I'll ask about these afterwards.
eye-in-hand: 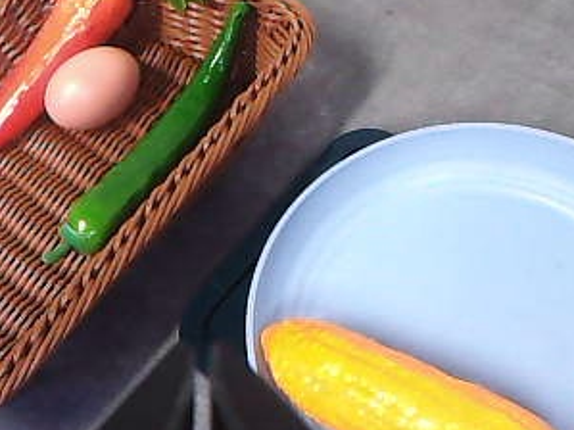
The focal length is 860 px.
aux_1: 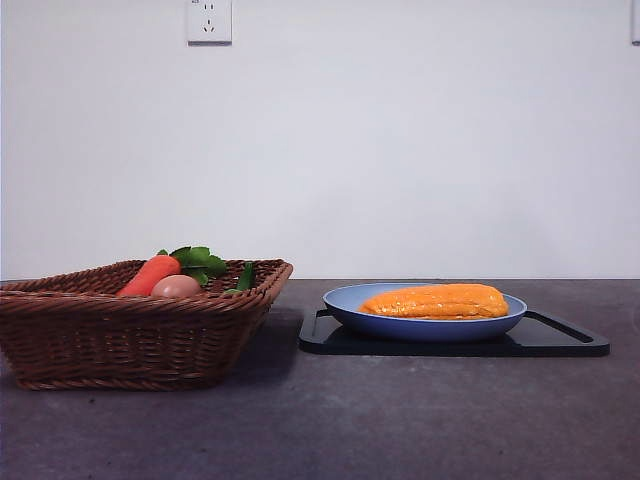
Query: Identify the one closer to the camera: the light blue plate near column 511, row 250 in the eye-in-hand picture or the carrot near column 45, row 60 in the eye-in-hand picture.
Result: light blue plate
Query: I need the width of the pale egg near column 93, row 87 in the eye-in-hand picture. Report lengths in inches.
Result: 2.1
